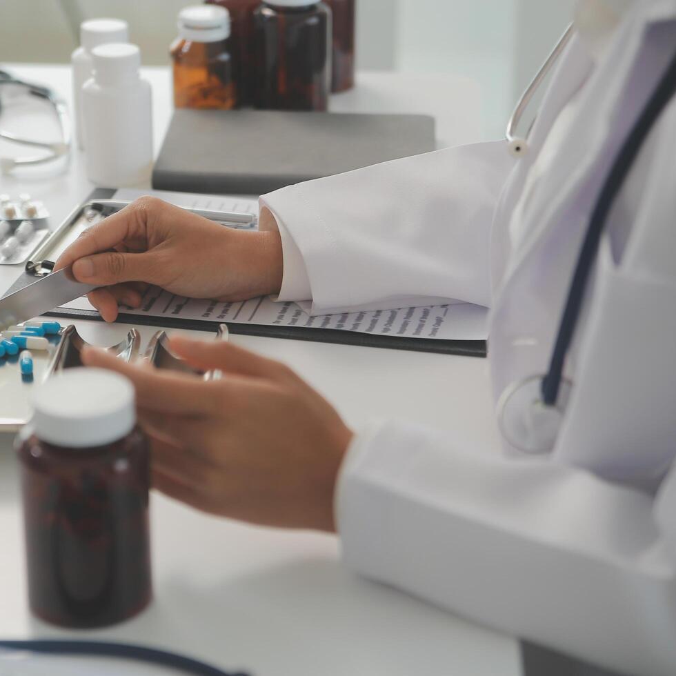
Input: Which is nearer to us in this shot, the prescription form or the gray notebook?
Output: prescription form
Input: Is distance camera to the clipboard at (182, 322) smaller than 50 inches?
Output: Yes
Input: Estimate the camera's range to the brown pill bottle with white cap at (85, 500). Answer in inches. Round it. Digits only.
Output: 27
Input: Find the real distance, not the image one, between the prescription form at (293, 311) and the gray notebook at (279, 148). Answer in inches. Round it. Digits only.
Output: 9
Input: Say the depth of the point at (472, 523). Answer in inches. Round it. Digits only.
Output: 28
